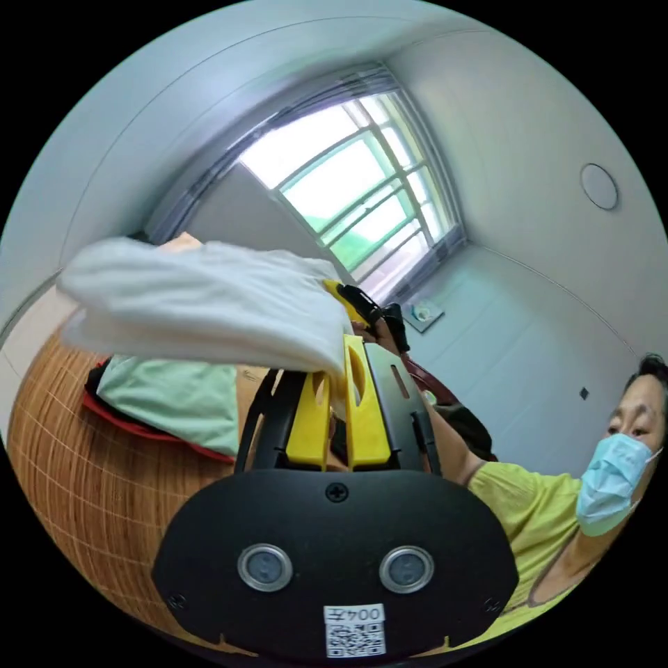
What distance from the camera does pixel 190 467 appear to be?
230 mm

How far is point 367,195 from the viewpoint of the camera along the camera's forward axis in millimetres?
1730

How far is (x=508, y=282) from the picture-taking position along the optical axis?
6.052 feet

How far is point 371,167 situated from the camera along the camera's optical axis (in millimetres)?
1552

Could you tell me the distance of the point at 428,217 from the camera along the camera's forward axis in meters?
2.19

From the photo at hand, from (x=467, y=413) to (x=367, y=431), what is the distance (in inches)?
46.45

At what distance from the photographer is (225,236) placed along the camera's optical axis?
1445 millimetres

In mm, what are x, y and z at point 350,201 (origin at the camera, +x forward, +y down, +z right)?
(1734, -1429, 155)

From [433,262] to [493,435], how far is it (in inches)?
90.34

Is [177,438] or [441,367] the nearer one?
[177,438]

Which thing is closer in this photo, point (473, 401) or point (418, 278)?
point (473, 401)

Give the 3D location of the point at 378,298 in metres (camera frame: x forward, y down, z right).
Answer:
(2.609, -0.562, 0.594)

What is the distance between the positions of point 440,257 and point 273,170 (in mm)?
2383

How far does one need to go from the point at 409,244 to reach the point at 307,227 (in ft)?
4.77

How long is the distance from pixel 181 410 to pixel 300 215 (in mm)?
1860

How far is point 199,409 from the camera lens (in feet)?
0.95

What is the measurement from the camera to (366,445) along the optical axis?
0.210ft

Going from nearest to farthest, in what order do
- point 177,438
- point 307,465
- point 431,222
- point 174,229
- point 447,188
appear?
point 307,465 < point 177,438 < point 174,229 < point 447,188 < point 431,222

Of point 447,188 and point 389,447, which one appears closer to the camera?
point 389,447

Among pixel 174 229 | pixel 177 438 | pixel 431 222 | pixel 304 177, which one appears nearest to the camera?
pixel 177 438

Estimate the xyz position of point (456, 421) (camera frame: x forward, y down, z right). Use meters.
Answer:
(0.902, 0.444, 0.661)

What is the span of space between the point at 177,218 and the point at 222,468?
182.7 cm

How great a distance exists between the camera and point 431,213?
2.17m
